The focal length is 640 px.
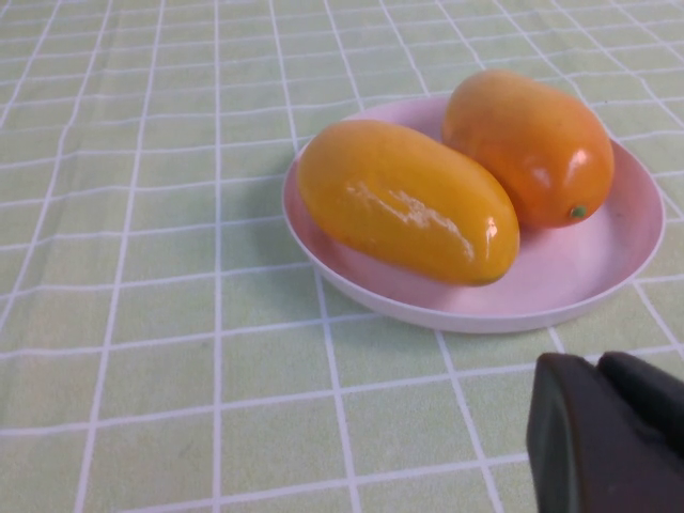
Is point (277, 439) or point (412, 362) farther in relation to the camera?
point (412, 362)

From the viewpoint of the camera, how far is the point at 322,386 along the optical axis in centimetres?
26.0

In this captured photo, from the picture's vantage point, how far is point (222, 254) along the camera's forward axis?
12.69 inches

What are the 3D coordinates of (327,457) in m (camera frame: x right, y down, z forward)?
(-0.004, 0.071, 0.236)

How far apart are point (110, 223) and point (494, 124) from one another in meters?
0.202

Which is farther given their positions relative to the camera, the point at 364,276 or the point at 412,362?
the point at 364,276

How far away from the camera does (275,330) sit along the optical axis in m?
0.283

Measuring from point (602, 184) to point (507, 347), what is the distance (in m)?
0.086

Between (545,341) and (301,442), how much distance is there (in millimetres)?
110

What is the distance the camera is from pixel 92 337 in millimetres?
284

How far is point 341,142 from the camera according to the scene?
0.961 ft

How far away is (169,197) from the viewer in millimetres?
360

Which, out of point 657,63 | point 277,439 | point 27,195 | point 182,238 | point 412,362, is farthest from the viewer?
point 657,63

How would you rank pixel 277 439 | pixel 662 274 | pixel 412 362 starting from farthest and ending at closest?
pixel 662 274 → pixel 412 362 → pixel 277 439

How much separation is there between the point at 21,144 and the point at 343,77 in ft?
0.709

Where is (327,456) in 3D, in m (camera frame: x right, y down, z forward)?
(-0.004, 0.070, 0.237)

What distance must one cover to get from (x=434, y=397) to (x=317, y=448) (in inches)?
1.97

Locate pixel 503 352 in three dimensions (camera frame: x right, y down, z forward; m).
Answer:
(0.069, 0.036, 0.268)

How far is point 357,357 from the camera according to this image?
270 mm

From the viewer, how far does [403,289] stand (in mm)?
296

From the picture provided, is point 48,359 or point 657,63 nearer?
point 48,359

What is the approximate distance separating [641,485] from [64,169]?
0.378m

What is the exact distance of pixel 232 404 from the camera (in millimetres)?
255
